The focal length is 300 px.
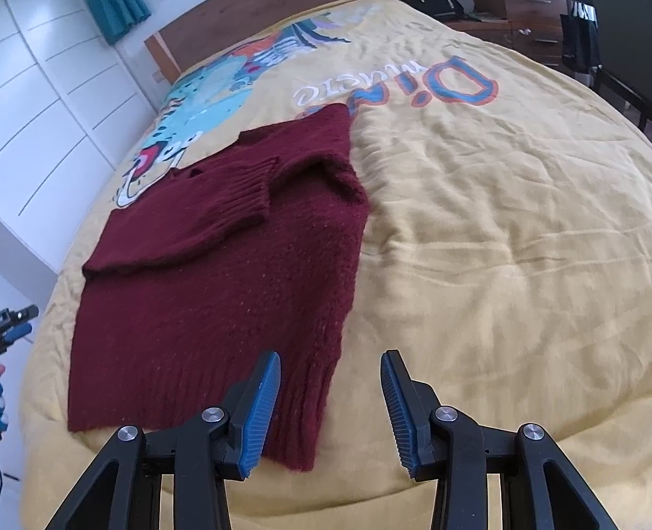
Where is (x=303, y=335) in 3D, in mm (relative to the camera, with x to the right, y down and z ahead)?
(-17, 50, 210)

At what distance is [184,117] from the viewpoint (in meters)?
0.87

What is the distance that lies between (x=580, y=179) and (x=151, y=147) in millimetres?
1012

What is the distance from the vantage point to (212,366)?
0.751 ft

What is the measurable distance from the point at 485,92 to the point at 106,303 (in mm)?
642

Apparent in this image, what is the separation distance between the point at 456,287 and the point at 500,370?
70 mm

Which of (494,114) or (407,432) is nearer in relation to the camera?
(407,432)

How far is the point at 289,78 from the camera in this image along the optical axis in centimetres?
67.2

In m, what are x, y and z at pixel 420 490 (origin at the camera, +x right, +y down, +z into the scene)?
(0.058, 0.139, 0.138)

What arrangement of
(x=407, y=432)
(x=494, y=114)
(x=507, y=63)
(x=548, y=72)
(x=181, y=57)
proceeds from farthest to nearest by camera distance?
(x=181, y=57) → (x=507, y=63) → (x=548, y=72) → (x=494, y=114) → (x=407, y=432)

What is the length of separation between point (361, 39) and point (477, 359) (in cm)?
100.9

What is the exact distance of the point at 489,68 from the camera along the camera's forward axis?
407mm

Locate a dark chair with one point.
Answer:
[641,46]

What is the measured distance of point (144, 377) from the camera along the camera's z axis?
0.791 ft

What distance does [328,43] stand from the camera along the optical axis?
0.87m

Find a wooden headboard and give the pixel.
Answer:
(261, 13)

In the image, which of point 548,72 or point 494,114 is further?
point 548,72

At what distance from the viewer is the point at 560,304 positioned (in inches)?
6.47

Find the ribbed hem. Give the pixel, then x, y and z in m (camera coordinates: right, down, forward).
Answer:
(301, 412), at (-0.017, 0.095, 0.175)

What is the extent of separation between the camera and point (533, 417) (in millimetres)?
135
